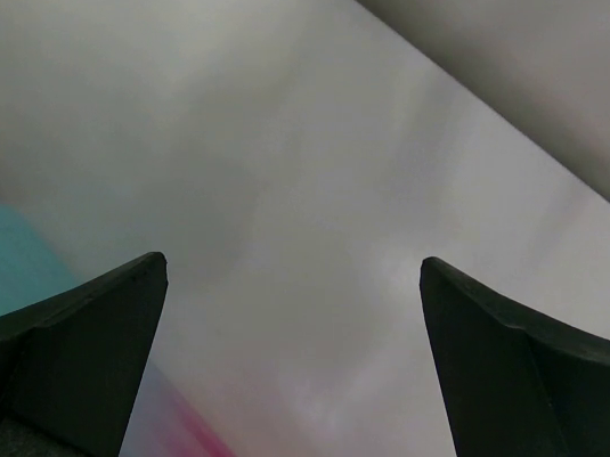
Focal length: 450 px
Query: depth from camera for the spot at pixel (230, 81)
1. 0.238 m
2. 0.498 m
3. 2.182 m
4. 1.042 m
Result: 1
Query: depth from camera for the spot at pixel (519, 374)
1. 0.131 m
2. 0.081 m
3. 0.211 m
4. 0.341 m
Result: 2
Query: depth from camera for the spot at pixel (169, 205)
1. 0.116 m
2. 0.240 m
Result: 2
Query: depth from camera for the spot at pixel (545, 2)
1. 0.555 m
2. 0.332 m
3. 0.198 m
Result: 3
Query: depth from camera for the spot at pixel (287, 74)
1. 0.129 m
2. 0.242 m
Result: 2
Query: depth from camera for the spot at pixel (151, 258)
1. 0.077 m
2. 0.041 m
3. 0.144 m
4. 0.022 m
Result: 3
